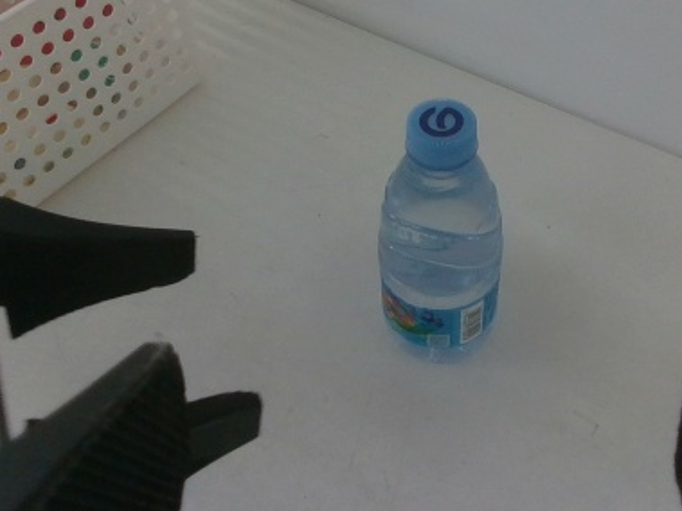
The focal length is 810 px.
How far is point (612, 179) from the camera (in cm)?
55.2
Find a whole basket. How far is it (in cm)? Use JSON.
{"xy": [2, 47], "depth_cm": 46.2}
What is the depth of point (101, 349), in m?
0.474
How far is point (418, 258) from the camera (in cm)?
38.9
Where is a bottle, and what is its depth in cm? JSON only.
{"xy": [443, 245], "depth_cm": 38.0}
